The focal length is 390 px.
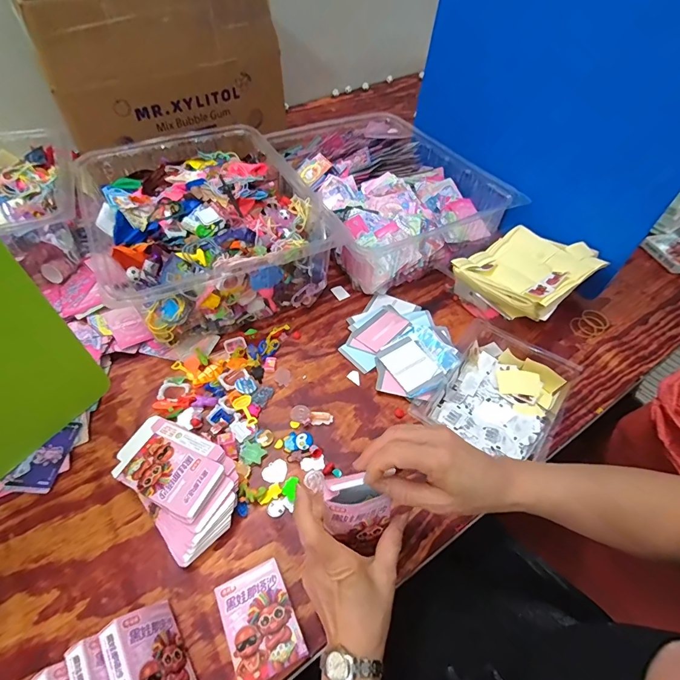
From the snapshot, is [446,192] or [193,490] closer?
[193,490]

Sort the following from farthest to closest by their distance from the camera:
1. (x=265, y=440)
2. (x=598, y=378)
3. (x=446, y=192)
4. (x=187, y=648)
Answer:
(x=446, y=192), (x=598, y=378), (x=265, y=440), (x=187, y=648)

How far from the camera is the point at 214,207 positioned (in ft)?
2.05

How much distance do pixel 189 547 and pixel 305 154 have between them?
2.460 ft

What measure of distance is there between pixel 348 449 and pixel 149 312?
0.34 meters

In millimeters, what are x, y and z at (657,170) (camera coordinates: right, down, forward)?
(389, -207, 478)

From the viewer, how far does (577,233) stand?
2.135 ft

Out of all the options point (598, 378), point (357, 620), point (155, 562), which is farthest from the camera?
point (598, 378)

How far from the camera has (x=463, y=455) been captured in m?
0.33

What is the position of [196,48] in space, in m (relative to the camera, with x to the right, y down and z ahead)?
(-0.297, -0.604, 0.810)

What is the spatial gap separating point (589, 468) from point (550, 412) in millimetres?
188

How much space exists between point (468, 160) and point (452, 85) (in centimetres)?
17.0

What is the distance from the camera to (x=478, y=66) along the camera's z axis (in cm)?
70.7

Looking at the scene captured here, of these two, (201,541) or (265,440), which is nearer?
(201,541)

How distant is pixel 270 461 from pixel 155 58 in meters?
0.82

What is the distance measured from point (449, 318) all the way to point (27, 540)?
64.5cm

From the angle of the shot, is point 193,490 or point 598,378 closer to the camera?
point 193,490

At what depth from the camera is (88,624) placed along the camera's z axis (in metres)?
0.40

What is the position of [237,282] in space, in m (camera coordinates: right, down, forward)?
(-0.151, -0.085, 0.573)

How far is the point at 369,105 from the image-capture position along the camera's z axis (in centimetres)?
130.7

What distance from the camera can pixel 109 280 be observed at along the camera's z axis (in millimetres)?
673

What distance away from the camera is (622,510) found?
1.069ft

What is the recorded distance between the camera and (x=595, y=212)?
597 millimetres
